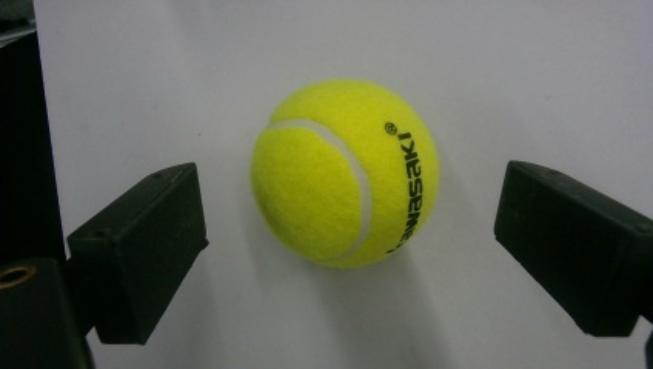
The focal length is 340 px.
**For a two-finger grasp, how wide is the yellow tennis ball located at (347,174)? Use mm. It may not be in the frame, in which case answer "unknown".**
60 millimeters

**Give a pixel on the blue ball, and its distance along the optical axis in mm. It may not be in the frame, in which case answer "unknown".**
unknown

